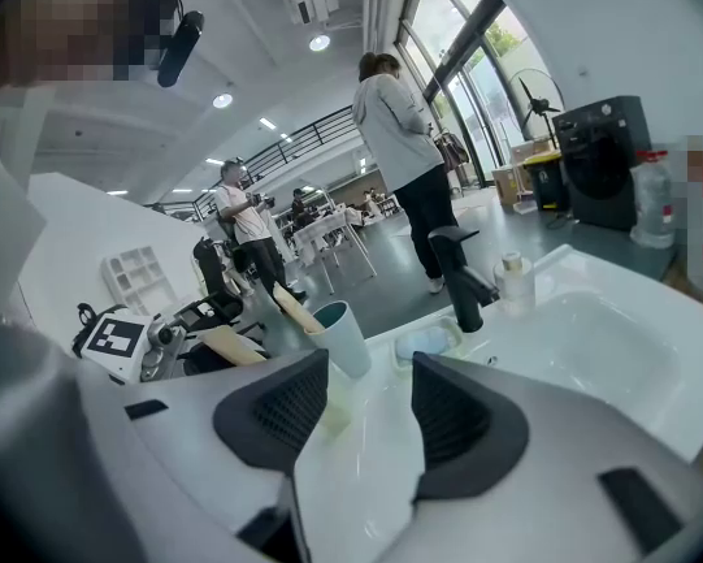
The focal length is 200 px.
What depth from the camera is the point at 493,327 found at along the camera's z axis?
0.26 metres

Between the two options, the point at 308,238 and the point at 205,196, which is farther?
the point at 205,196

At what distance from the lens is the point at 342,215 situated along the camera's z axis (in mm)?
1678

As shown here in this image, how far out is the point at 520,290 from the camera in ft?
0.78

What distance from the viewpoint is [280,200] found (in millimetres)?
5487

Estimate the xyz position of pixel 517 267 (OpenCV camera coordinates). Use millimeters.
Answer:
(247, -15, 233)

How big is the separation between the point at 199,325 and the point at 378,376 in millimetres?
1741

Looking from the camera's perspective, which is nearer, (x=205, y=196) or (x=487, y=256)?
(x=487, y=256)

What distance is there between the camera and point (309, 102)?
418.3cm

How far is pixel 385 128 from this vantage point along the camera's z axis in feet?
2.32

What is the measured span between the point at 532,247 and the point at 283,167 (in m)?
5.60

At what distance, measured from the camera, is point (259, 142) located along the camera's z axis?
16.035ft

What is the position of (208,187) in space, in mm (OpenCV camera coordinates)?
(-4900, -2989, 5424)

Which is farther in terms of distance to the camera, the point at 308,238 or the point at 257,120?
the point at 257,120

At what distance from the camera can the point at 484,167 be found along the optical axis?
290.8 cm

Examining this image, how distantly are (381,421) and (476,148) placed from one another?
4430 millimetres

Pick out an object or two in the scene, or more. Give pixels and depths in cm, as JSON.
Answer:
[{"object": "cup", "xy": [343, 337], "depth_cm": 28.2}]

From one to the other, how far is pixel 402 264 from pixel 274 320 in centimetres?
152.8
